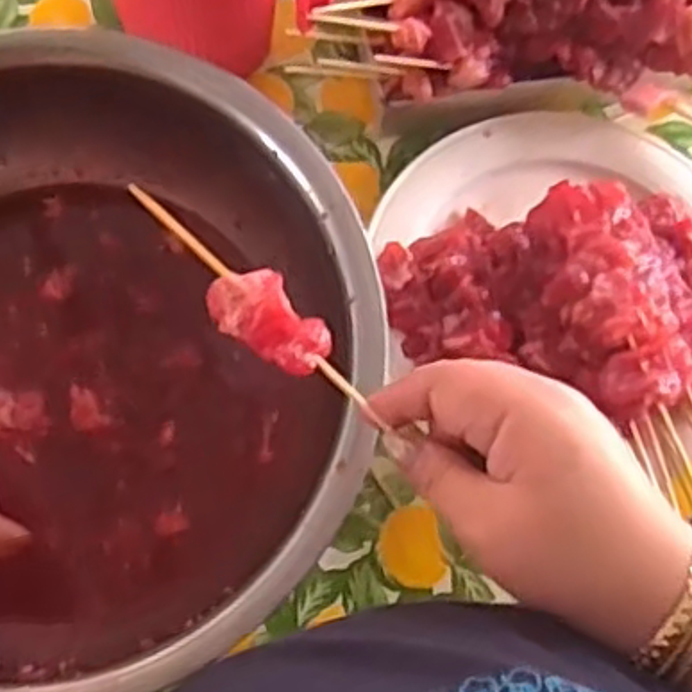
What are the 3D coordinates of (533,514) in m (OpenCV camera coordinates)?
(0.066, 0.060, 0.379)

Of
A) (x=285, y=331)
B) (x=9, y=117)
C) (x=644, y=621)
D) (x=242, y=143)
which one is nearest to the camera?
(x=644, y=621)

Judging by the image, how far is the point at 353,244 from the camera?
1.831 feet

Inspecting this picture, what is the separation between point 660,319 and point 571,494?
0.795 feet

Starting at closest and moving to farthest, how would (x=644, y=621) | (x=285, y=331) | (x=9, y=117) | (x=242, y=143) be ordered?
(x=644, y=621) → (x=285, y=331) → (x=242, y=143) → (x=9, y=117)

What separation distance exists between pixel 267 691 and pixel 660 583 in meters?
0.144

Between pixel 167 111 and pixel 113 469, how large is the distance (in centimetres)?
21.7

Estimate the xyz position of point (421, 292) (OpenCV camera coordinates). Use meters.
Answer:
(0.045, -0.033, 0.635)

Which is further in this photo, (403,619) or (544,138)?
(544,138)

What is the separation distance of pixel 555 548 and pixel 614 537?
0.068 ft

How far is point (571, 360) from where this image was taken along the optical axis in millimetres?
604

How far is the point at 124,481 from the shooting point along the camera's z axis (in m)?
0.609

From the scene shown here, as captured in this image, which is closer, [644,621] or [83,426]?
[644,621]

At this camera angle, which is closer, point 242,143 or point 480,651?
point 480,651

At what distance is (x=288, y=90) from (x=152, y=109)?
5.36 inches

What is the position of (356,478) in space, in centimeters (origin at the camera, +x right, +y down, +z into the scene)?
(0.5, 6.6, 51.8)

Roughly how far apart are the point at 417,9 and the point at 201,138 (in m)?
0.163

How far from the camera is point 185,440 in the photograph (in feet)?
2.020

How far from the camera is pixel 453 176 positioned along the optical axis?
0.693 meters

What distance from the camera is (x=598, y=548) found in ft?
1.230

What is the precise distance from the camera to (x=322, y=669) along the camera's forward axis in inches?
15.04

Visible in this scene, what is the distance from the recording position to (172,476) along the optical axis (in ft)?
2.003

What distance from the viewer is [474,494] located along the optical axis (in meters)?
0.389
